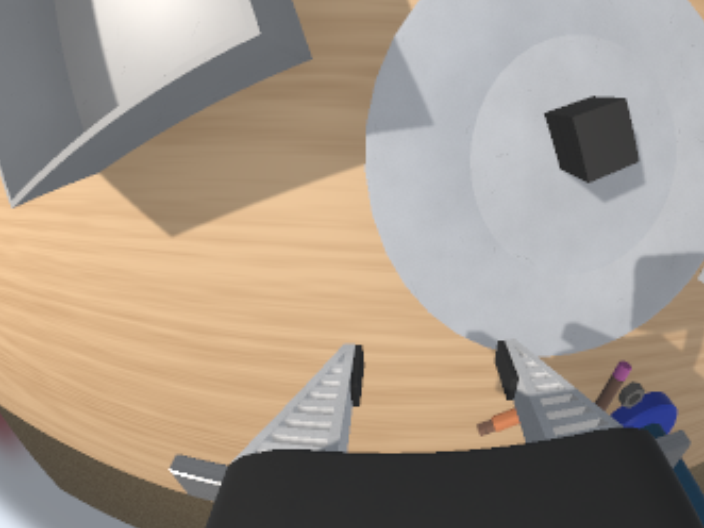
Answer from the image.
the move, not forward, that aims the claw at the plug at <498, 422>?
Options: 0.06 meters to the right and 0.12 meters down | 0.06 meters to the left and 0.12 meters up | 0.06 meters to the left and 0.12 meters down | 0.06 meters to the right and 0.12 meters up
0.06 meters to the right and 0.12 meters down
I'd like the distance from the camera to the marker at <613, 384>.
Options: 0.38 meters | 0.21 meters | 0.07 meters | 0.12 meters
0.21 meters
What's the depth to the plate at <498, 165>?
Options: 0.08 meters | 0.04 meters | 0.16 meters
0.16 meters
left/right + up/down from the gripper's centerline to the block at <594, 137>
Options: 0.07 meters to the left and 0.07 meters up | 0.07 meters to the right and 0.07 meters up | 0.07 meters to the right and 0.07 meters down | 0.07 meters to the left and 0.07 meters down
0.07 meters to the right and 0.07 meters up
Robot self-check: advance 0.02 meters in gripper direction; still short of the block at <594, 137>?
Options: No | Yes
Yes
